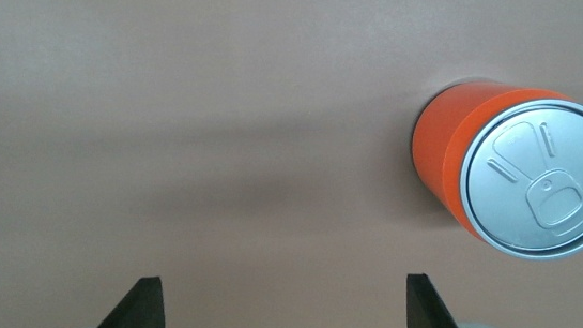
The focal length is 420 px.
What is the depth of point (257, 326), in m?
0.676
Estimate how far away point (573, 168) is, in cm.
41.5
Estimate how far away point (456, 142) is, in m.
0.447
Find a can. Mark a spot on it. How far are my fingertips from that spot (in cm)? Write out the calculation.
Where the fingertips would meet: pixel (285, 281), depth ≈ 16.4 cm
Can: pixel (525, 165), depth ≈ 41.6 cm
Ahead = object depth - fingertip depth = 41.6 - 16.4 = 25.2 cm
Right of the fingertips ≈ 22.6 cm
Down from the fingertips ≈ -2.4 cm
Total distance = √(ahead² + right² + down²) = √(25.2² + 22.6² + (-2.4)²) = 33.9 cm
